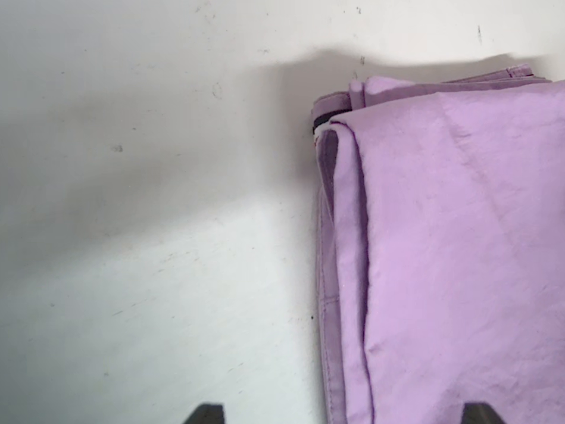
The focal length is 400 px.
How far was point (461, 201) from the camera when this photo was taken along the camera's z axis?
0.21 m

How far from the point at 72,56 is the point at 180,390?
150 millimetres

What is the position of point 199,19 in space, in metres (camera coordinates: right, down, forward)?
(-0.043, -0.096, 0.218)

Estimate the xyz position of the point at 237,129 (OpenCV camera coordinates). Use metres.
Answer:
(-0.022, -0.041, 0.215)

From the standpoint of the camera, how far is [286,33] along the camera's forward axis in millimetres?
233

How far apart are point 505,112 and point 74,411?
0.26m

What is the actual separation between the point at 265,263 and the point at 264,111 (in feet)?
0.25

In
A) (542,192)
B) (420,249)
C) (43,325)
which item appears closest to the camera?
(43,325)

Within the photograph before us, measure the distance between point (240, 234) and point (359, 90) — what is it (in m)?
0.10

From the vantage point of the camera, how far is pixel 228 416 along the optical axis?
0.19 meters

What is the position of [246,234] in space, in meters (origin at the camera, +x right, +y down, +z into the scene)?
(-0.017, 0.010, 0.207)

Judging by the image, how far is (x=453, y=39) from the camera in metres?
0.28

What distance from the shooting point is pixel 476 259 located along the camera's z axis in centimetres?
21.3

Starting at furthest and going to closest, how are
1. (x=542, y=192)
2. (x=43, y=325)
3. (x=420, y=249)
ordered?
(x=542, y=192), (x=420, y=249), (x=43, y=325)

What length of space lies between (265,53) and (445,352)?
0.18m

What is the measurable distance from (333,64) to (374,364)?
0.16m

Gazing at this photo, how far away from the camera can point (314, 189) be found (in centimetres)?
22.1

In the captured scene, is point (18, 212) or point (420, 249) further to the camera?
point (420, 249)

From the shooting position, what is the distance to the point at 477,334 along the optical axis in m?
0.21

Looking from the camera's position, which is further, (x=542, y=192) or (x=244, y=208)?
(x=542, y=192)

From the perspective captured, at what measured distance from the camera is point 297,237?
0.704 ft

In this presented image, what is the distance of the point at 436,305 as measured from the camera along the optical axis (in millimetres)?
206

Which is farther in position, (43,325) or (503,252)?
(503,252)
